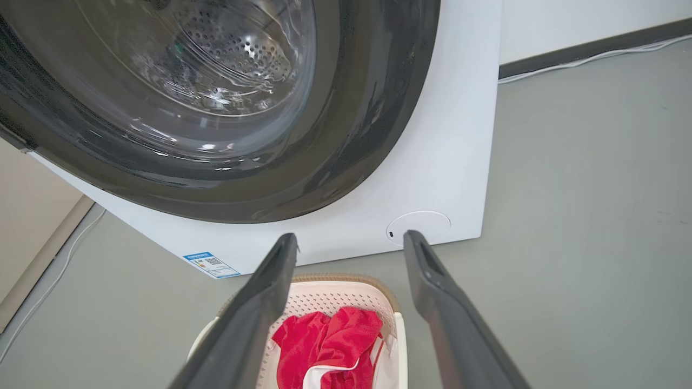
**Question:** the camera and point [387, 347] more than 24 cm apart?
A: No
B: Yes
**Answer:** B

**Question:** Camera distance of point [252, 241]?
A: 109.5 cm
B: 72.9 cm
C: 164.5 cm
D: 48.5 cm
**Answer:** D

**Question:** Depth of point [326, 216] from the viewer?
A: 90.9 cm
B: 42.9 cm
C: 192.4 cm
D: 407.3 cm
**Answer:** B

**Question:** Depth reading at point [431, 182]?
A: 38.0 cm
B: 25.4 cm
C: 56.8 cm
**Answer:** A

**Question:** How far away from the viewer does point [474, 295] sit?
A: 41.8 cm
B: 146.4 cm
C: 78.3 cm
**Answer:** A

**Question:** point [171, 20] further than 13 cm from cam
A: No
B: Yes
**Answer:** B

